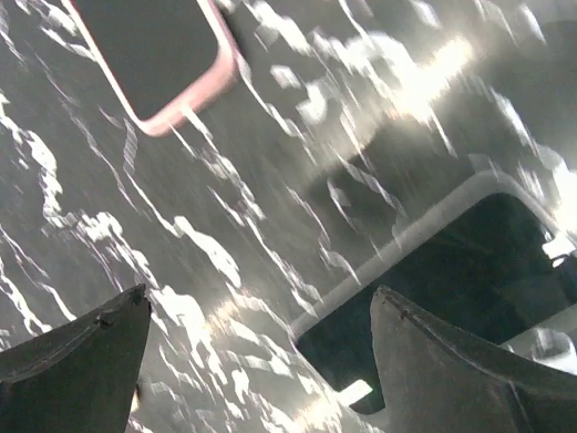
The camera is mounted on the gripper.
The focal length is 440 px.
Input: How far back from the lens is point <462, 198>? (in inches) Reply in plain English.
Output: From the viewpoint of this photo, point <462, 198> is 8 inches away.
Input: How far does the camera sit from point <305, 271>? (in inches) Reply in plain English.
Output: Measured from the camera, point <305, 271> is 10 inches away.
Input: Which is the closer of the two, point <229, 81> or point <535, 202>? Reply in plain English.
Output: In the comparison between point <229, 81> and point <535, 202>, the closer to the camera is point <535, 202>.
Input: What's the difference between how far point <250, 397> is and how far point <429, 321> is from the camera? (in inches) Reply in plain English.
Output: Relative to point <429, 321>, point <250, 397> is further back by 7 inches.
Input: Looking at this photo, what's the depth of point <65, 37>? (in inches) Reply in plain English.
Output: The distance from the camera to point <65, 37> is 10 inches.
